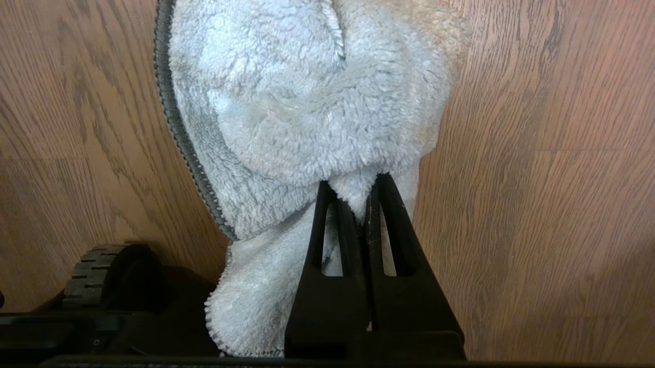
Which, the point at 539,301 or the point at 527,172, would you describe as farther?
the point at 539,301

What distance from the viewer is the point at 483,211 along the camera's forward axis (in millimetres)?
474

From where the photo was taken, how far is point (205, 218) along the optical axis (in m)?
0.502

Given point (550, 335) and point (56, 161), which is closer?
point (56, 161)

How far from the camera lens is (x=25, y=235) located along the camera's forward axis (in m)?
0.519

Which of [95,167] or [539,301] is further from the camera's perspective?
[539,301]

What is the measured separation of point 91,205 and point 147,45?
26.5cm

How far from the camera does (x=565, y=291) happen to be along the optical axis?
54.6 centimetres

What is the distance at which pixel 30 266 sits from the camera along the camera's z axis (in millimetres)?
544

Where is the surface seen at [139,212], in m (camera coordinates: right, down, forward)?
(-0.291, 0.040, 0.500)

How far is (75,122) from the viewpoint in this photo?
0.443 metres

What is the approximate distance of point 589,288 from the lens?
1.786 feet

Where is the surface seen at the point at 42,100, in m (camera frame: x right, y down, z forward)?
(-0.383, -0.115, 0.431)

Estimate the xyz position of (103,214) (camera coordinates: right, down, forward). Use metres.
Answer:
(-0.350, 0.044, 0.503)

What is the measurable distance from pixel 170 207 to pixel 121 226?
9.2cm

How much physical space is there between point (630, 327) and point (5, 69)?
104.7cm

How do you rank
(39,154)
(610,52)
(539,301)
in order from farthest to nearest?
(539,301) > (39,154) > (610,52)

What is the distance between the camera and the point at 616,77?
40.1cm

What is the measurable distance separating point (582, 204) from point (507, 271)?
14.7 cm

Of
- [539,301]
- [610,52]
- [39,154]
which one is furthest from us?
[539,301]

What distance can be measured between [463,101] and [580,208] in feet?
0.839

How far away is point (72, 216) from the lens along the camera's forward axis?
1.656ft

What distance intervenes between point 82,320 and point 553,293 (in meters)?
0.682
